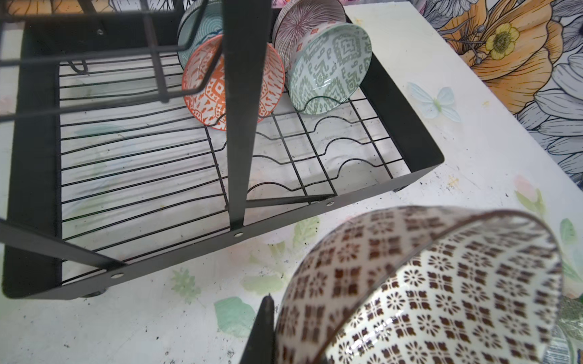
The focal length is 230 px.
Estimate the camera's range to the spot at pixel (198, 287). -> 9.0in
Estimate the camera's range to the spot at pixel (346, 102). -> 13.8in
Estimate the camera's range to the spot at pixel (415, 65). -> 18.7in
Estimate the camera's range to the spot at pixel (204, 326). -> 8.5in
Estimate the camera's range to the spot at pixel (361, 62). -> 12.4in
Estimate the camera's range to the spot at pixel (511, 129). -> 17.8in
